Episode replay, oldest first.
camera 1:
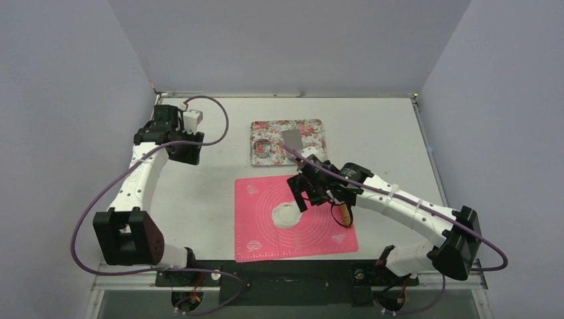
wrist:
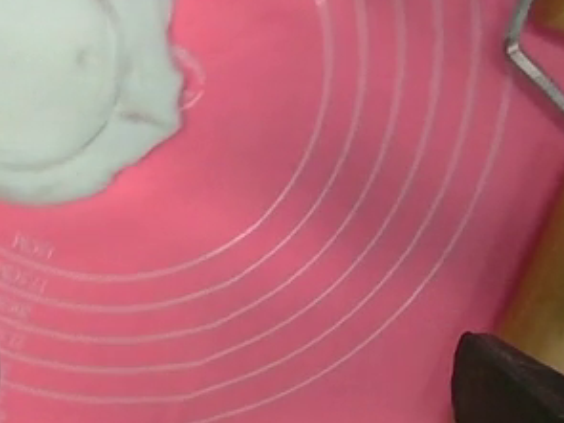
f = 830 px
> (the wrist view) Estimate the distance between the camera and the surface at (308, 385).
Approx. 30.4 centimetres.
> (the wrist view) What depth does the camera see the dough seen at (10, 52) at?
Approx. 25.8 centimetres.
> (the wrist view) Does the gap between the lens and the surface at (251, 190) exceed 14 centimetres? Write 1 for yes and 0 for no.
1
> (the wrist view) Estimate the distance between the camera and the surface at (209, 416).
Approx. 30.6 centimetres.
